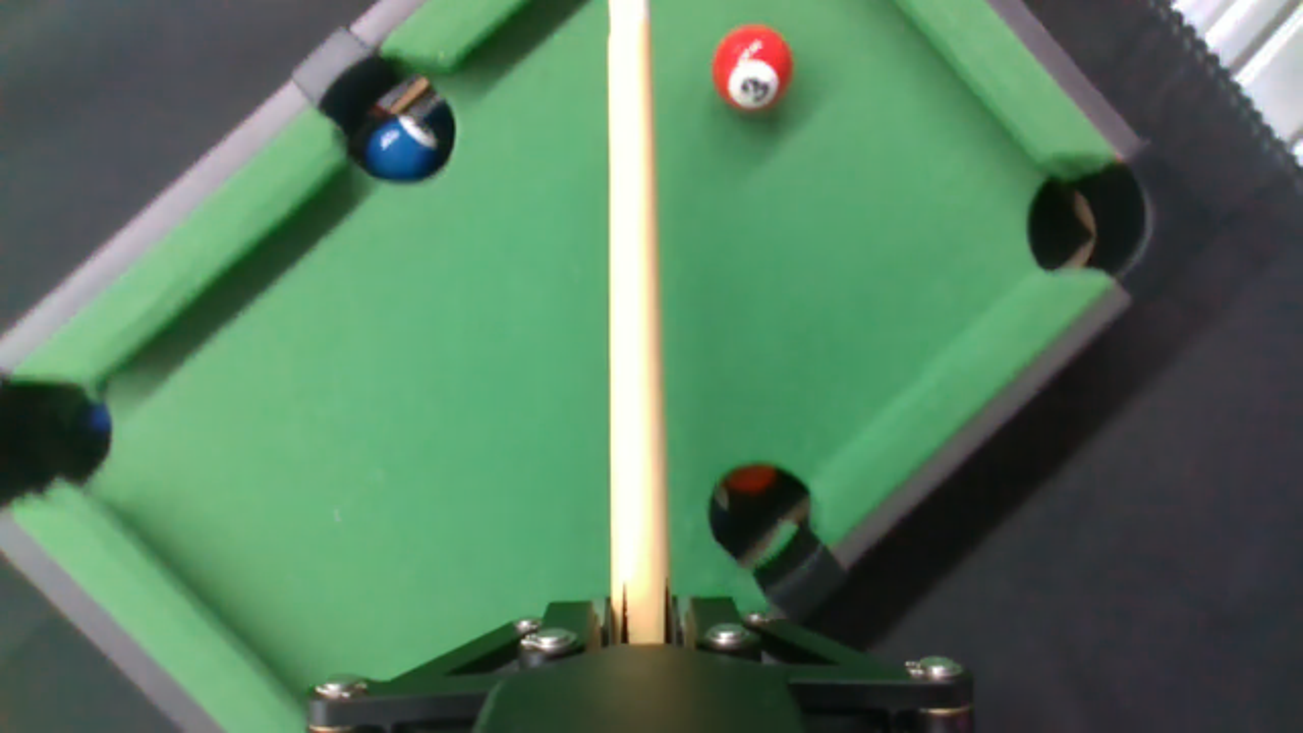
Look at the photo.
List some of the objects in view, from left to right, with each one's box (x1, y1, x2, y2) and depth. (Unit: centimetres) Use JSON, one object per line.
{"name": "blue billiard ball", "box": [83, 403, 112, 436], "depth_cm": 30.3}
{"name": "blue billiard ball", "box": [364, 116, 444, 181], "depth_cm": 30.4}
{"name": "red billiard ball", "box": [713, 24, 794, 112], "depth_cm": 29.2}
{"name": "red billiard ball", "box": [723, 464, 780, 495], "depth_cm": 31.7}

